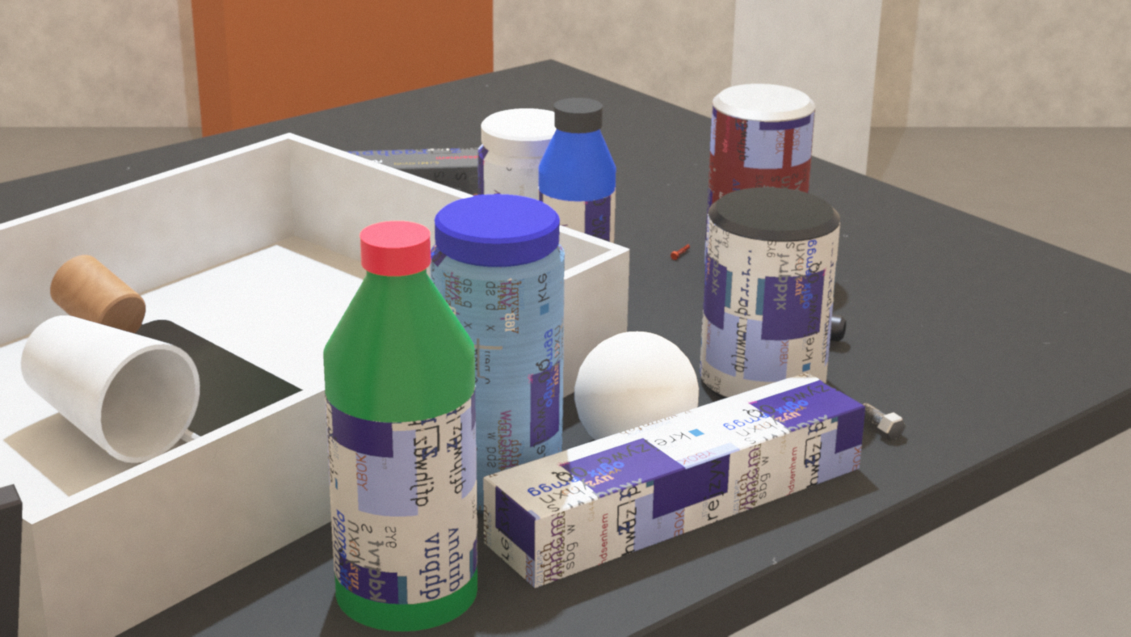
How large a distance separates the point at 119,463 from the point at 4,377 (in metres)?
0.133

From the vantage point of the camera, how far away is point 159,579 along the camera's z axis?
78.0 centimetres

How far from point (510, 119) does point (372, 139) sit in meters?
0.288

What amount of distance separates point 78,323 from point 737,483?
0.366 meters

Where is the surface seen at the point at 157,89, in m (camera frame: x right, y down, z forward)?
(-1.018, -0.571, 4.233)

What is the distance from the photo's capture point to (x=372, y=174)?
111.0cm

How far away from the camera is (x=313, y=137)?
138.4cm

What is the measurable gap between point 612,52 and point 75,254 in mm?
3272

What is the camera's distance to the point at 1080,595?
8.087ft

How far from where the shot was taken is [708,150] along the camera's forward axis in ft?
4.481

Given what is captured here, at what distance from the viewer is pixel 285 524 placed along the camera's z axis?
0.834 meters

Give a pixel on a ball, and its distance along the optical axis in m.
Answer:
(633, 384), 0.883 m

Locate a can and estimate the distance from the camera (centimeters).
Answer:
(767, 288), 93.7 centimeters

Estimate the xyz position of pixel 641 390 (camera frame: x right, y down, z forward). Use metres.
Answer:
(0.040, 0.038, 0.883)

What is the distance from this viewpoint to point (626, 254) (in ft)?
3.243

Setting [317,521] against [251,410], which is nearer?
[317,521]

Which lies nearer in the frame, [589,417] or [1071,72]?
[589,417]

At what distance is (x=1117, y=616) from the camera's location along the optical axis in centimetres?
241.9

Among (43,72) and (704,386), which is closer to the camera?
(704,386)
